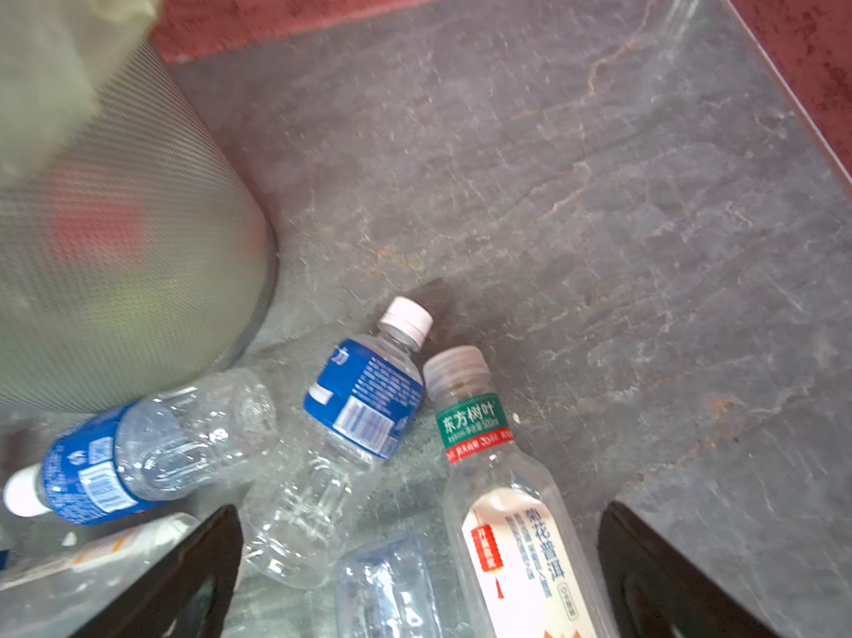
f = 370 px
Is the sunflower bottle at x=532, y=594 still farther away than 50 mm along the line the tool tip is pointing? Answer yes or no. no
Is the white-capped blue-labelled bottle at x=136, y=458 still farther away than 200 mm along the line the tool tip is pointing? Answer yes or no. no
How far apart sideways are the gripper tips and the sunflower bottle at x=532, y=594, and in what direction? 53 mm right
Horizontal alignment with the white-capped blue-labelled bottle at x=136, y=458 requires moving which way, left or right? left
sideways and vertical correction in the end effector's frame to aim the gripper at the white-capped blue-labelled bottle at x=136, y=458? 160 mm left, 78 mm down
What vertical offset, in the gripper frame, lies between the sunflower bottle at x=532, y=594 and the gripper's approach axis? 89 mm down
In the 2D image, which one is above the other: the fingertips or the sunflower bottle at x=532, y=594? the fingertips
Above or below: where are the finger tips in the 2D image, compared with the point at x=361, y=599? above
